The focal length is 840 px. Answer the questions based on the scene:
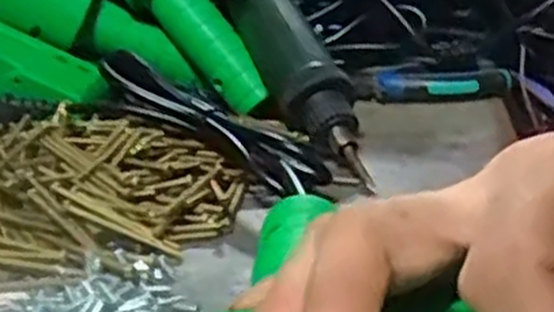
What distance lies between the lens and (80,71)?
0.508m

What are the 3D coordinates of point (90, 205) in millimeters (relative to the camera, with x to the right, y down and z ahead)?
(-83, 22, 383)

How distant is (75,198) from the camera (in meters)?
0.383

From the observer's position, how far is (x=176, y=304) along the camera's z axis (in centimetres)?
33.2

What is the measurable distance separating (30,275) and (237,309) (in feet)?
0.513

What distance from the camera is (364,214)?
0.189 m

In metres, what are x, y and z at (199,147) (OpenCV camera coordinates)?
(-0.040, -0.004, 0.444)

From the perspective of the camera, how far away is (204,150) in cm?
44.2

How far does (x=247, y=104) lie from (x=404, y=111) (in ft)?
0.353

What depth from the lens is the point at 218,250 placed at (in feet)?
1.239

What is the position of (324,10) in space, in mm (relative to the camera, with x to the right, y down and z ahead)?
(35, -106, 615)

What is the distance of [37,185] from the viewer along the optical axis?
381mm

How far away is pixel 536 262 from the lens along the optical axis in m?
0.166

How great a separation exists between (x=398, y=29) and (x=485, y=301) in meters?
0.469

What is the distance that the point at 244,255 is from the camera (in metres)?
0.374
